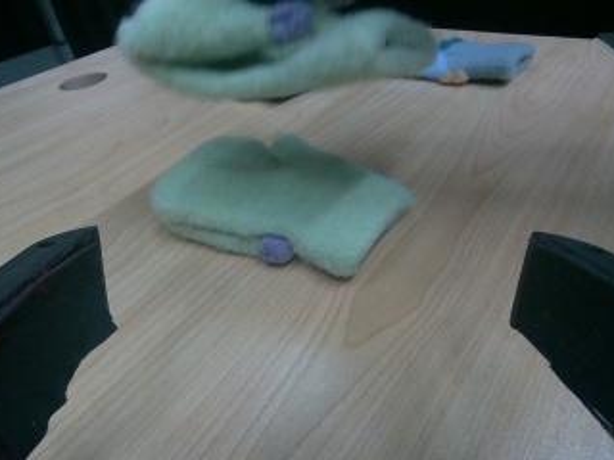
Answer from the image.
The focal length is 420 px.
the green mitten at (x=277, y=202) real width: 108 millimeters
